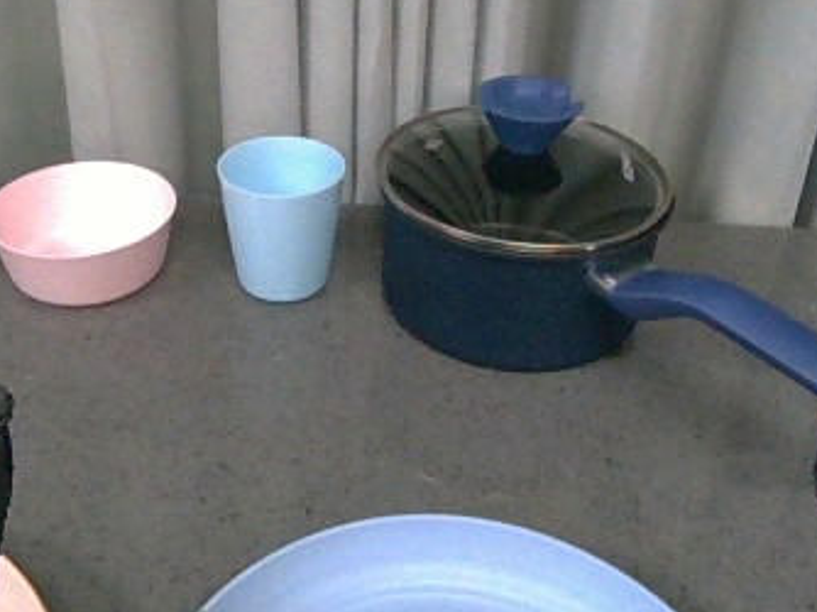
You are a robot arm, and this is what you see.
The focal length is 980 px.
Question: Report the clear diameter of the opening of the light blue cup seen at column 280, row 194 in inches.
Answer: 3.0

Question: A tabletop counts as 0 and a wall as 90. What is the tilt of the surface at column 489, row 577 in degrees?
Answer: 39

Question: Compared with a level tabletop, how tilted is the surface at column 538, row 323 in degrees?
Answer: 84

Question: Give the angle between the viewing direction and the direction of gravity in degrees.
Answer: 55

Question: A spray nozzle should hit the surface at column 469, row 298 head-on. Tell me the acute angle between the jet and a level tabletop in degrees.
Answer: 6

